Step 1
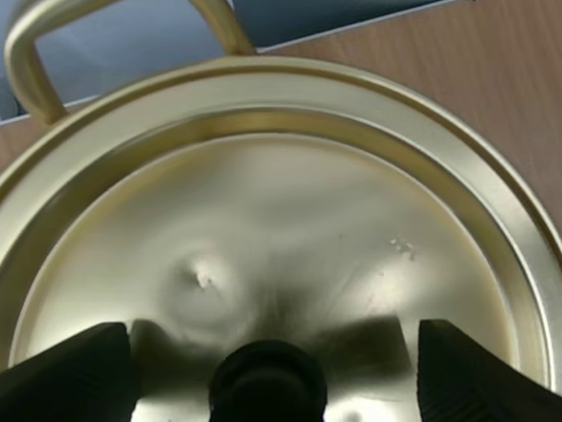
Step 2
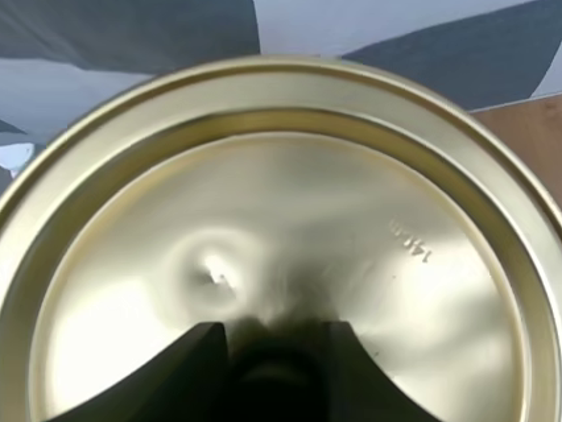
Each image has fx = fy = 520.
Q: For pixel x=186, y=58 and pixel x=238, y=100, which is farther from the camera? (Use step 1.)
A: pixel x=186, y=58
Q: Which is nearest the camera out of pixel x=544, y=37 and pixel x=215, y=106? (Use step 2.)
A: pixel x=215, y=106
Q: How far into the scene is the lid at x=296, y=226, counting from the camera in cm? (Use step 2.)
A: approx. 14.9 centimeters
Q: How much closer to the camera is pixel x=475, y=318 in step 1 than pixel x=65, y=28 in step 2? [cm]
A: 5.2 centimeters
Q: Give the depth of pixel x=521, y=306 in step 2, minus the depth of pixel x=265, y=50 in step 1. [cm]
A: -6.3 centimeters
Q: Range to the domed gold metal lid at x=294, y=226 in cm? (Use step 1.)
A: approx. 13.8 centimeters
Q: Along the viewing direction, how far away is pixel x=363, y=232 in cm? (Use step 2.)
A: approx. 14.8 centimeters
